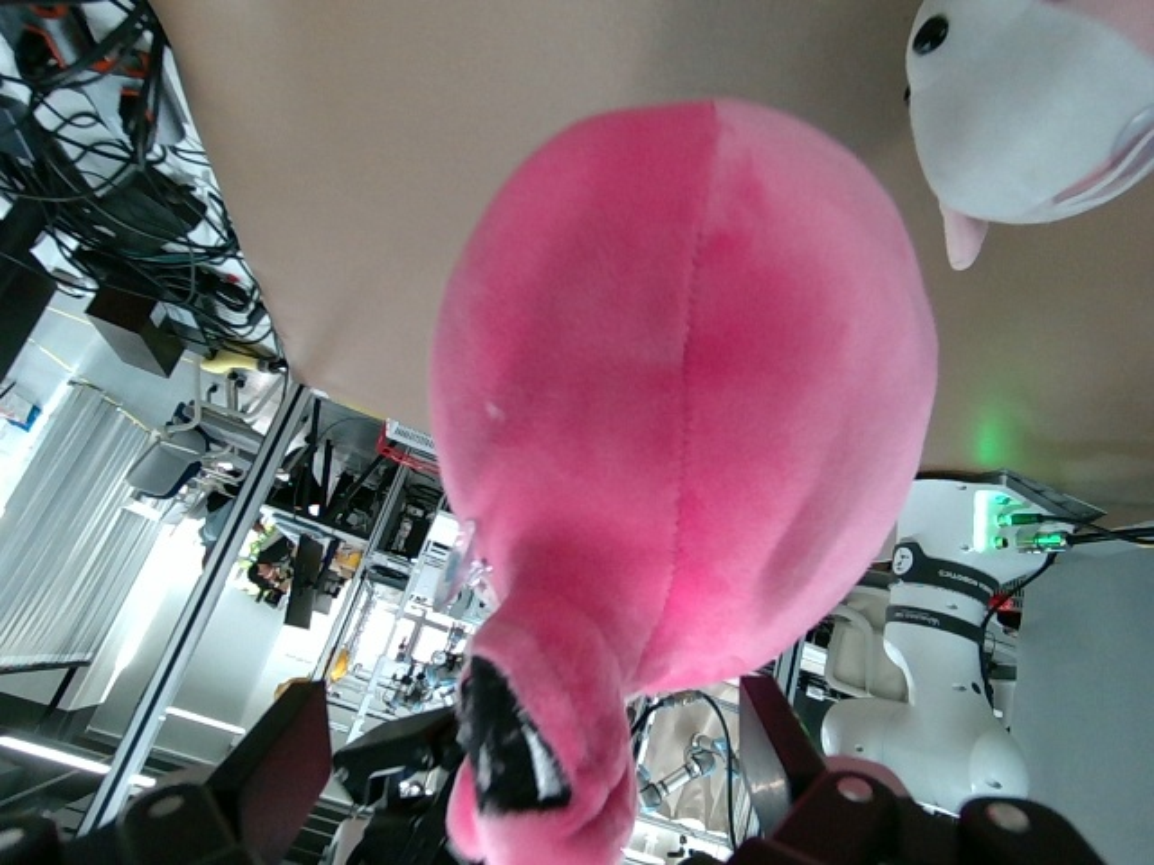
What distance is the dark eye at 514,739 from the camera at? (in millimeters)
210 mm.
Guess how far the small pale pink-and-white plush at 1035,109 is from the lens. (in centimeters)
25.9 cm.
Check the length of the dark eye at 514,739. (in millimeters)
46 mm.
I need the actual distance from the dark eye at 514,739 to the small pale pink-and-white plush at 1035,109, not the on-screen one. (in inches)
11.5 in.
